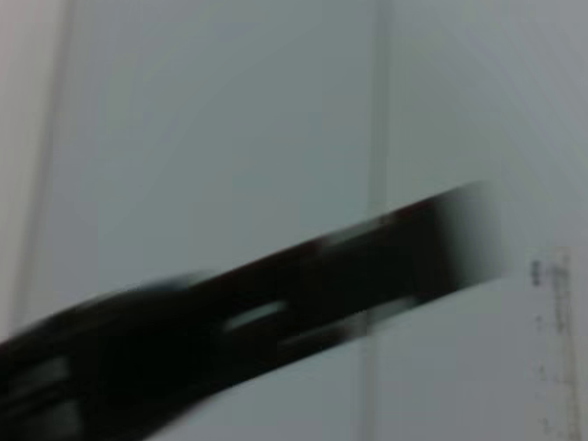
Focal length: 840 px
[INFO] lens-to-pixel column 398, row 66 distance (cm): 60.8
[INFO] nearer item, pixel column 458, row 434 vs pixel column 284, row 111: pixel column 458, row 434
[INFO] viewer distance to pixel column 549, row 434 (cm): 47.9
